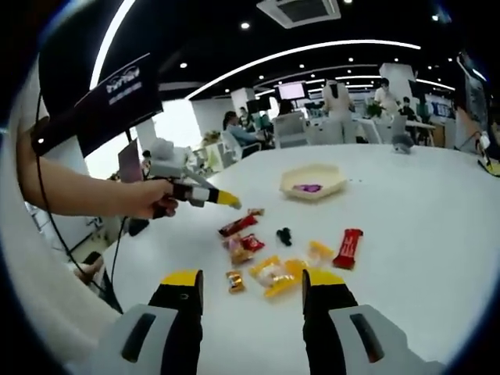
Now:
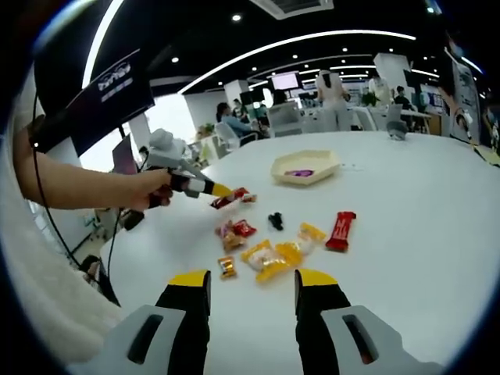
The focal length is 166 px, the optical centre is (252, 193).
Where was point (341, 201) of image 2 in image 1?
[349, 218]
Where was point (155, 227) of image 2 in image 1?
[160, 237]
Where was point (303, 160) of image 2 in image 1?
[311, 175]
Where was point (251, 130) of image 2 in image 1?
[257, 140]
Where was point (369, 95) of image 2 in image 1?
[375, 106]
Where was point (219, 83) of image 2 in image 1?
[226, 90]
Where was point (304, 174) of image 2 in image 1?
[312, 189]
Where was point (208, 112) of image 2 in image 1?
[214, 118]
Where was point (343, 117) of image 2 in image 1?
[348, 128]
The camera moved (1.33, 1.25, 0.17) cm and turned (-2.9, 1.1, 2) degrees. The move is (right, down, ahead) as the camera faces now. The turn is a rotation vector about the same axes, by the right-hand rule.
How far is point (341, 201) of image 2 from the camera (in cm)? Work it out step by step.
In image 1: (349, 218)
Lens distortion: too large to triangulate
Depth by eye ~ 30.7 cm
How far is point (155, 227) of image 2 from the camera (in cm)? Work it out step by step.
In image 1: (160, 237)
Lens distortion: too large to triangulate
Depth by eye ~ 42.5 cm
